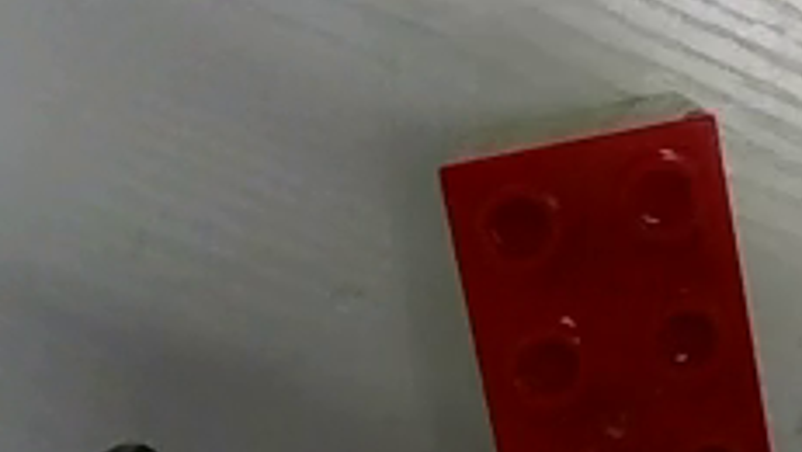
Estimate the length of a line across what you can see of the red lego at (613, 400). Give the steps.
Physical size: about 3.1 cm
Edges: (491, 425), (760, 370)
Size in the image = sqrt((760 - 491)^2 + (425 - 370)^2) = 275 px
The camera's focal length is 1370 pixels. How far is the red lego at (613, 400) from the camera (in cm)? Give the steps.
Depth = focal length * physical size / size in the image = 1370 * 3.1 / 275 = 15.4 cm
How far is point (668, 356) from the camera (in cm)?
15.5
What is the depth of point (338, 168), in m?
0.189
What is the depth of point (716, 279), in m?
0.153
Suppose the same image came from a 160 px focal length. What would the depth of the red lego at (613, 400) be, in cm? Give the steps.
Depth = focal length * physical size / size in the image = 160 * 3.1 / 275 = 1.8 cm
